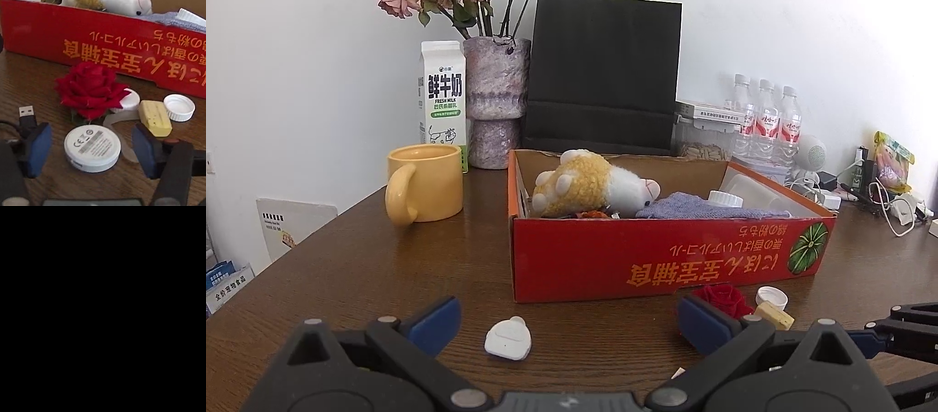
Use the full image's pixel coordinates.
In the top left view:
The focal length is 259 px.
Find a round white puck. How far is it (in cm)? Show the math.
Position in the image: (92, 149)
Edge pixels: (64, 150), (120, 146)
Size in the image = sqrt((120 - 64)**2 + (150 - 146)**2) = 56 px
Real size ~ 4.0 cm
Depth = focal length * real size / size in the image = 259 * 4.0 / 56 = 18.5 cm
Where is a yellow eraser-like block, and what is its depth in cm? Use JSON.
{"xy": [155, 118], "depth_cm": 20.2}
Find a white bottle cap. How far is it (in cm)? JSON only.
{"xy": [179, 107], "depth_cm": 22.1}
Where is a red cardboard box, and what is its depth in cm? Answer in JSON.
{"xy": [148, 46], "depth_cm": 24.2}
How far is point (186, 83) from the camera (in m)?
0.247
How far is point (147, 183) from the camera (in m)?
0.161
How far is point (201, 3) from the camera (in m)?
0.408
